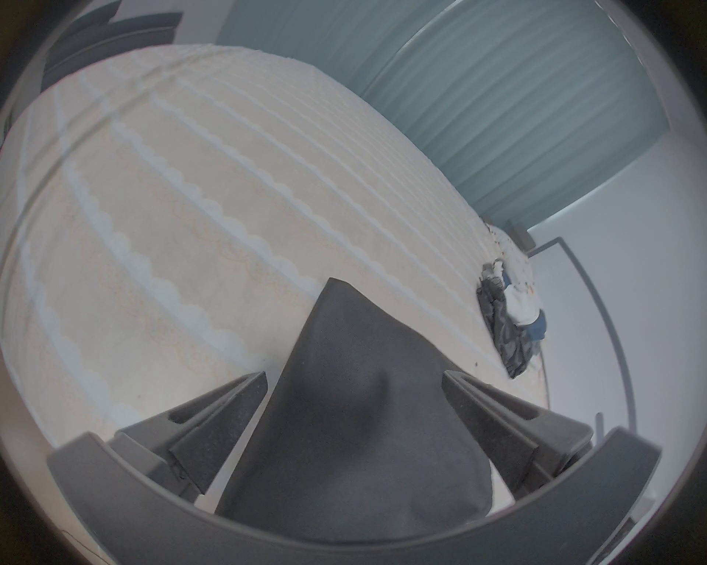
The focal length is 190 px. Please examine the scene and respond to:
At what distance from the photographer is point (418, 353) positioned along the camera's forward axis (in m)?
0.185

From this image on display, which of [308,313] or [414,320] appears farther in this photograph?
[414,320]

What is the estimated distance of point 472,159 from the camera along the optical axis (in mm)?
1110

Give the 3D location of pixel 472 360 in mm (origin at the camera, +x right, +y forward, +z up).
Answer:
(206, 281, -133)

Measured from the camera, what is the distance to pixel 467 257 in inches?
19.22

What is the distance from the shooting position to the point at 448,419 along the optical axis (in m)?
0.165

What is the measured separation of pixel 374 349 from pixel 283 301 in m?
0.086

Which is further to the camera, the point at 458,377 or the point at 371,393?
the point at 371,393

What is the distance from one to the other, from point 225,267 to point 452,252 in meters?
0.450

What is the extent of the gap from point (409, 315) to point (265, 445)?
0.641ft

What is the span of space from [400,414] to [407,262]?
0.201 metres

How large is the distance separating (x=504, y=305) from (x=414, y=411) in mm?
372

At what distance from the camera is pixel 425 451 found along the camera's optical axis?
0.441ft

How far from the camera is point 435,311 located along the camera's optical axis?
0.267 metres

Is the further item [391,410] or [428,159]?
[428,159]

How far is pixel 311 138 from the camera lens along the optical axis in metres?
0.278

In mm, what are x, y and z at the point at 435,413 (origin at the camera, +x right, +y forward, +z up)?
(83, 160, -132)

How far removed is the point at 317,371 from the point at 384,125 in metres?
0.975

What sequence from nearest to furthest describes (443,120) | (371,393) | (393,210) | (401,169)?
(371,393)
(393,210)
(401,169)
(443,120)

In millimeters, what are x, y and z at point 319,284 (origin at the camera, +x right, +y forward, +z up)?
(-30, 172, -2)

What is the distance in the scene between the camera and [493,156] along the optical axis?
1032 mm

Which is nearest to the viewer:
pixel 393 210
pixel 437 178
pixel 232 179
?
pixel 232 179

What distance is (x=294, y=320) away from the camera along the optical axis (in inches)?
5.69
